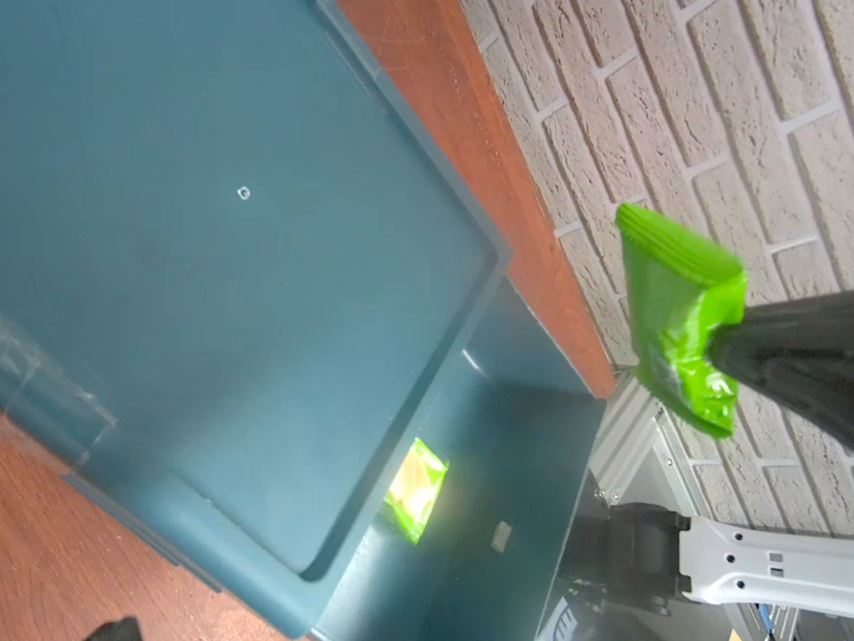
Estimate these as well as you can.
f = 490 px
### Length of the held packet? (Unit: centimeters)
7.0

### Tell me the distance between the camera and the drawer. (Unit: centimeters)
24.3

